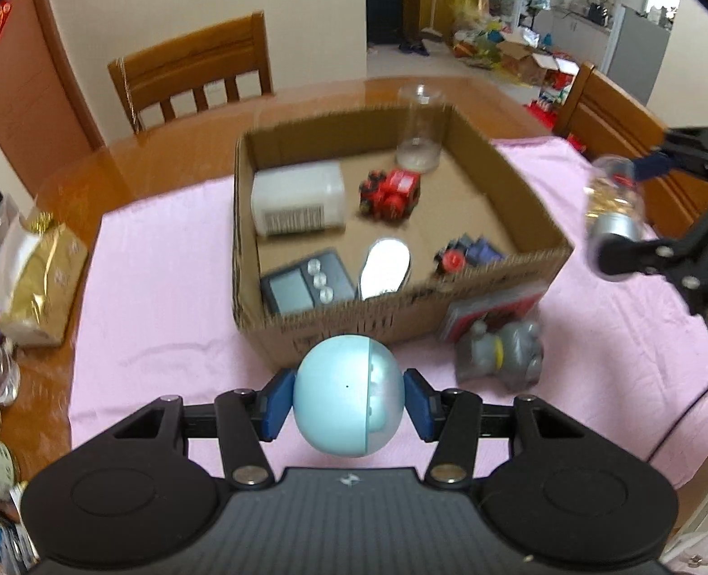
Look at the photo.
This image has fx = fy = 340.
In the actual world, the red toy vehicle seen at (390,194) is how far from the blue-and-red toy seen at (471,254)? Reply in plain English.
About 95 mm.
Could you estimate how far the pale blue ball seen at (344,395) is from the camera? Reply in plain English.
Looks like 128 mm.
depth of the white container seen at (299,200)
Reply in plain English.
276 mm from the camera.
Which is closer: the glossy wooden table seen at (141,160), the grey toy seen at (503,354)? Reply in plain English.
Should be the grey toy.
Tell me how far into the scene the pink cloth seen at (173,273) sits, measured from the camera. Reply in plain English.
Depth: 305 mm.
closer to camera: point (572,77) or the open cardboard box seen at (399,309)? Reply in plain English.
The open cardboard box seen at (399,309) sits closer.
